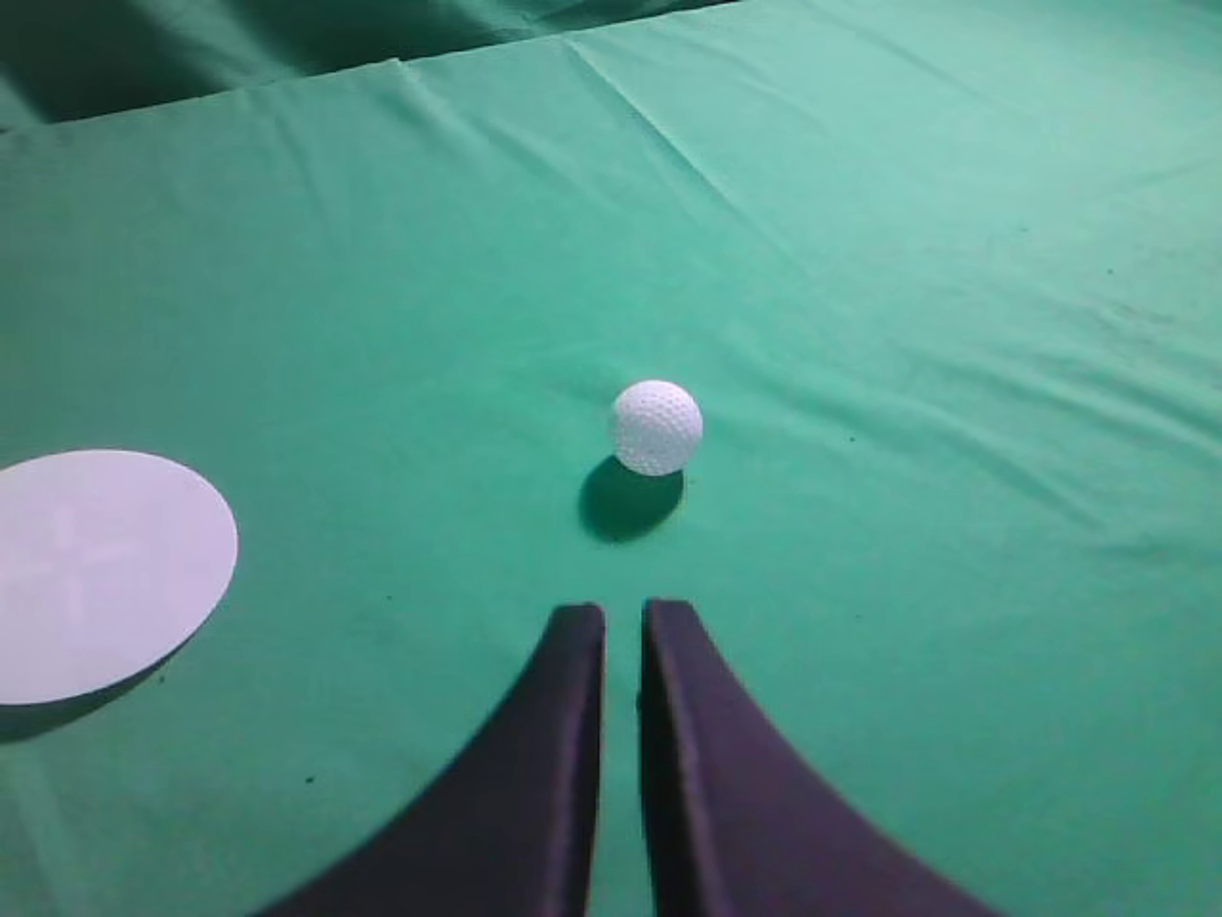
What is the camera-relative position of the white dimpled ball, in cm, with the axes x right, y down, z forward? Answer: (1.9, -0.1, 36.8)
